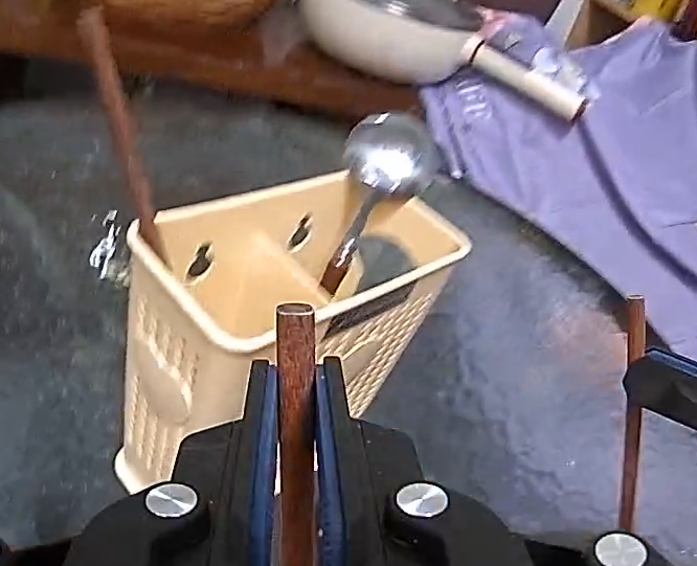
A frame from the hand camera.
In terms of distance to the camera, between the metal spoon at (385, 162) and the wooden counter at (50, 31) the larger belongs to the wooden counter.
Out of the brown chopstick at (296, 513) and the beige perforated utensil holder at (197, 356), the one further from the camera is the beige perforated utensil holder.
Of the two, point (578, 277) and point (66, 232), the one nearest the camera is point (66, 232).
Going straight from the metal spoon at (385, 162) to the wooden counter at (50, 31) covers 63 cm.
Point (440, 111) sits 90 cm from the camera.
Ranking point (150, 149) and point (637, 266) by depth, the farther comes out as point (637, 266).
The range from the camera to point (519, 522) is 38 cm.
